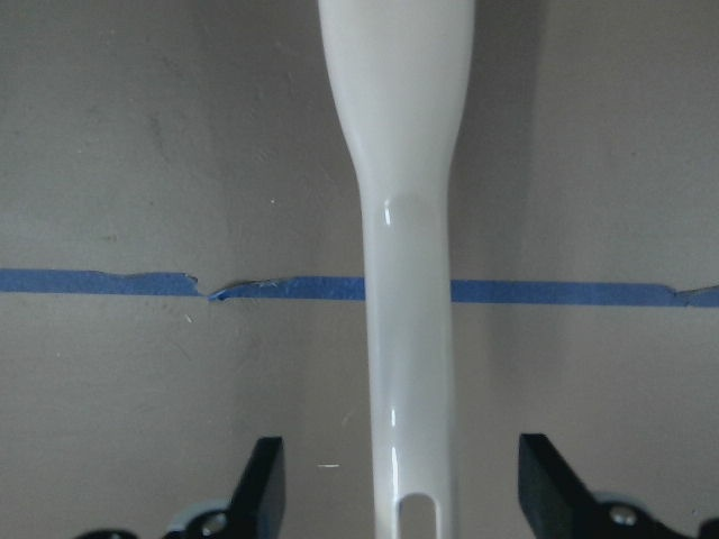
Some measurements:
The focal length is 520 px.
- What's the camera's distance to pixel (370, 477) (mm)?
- roughly 241 millimetres
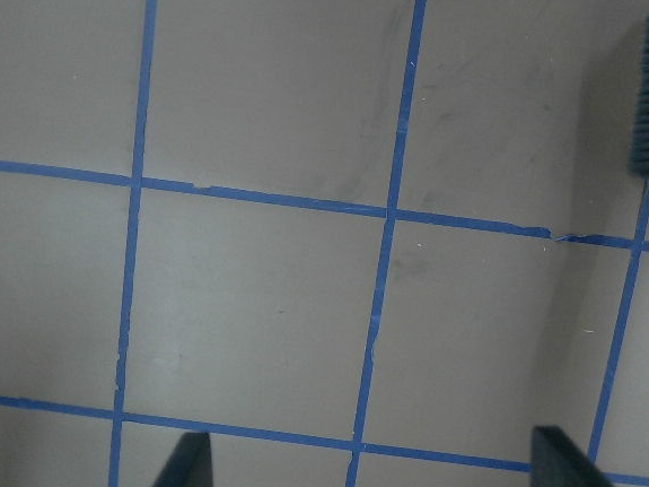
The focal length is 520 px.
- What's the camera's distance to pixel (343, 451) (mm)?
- roughly 531 millimetres
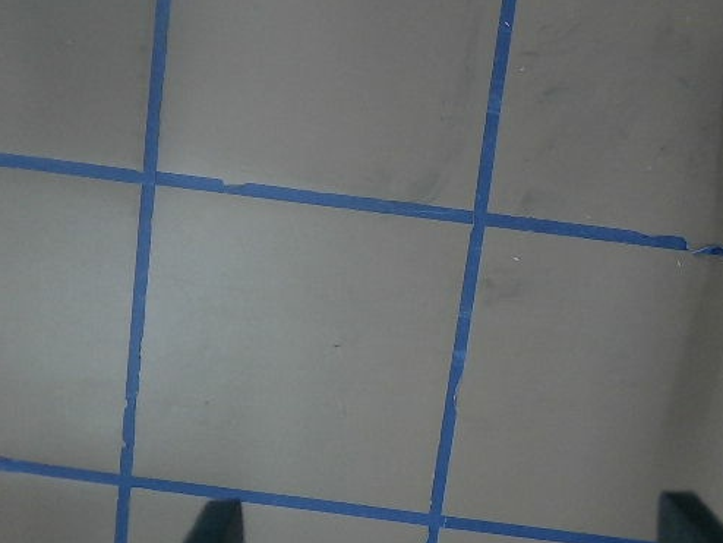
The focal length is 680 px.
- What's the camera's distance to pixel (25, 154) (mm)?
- roughly 513 millimetres
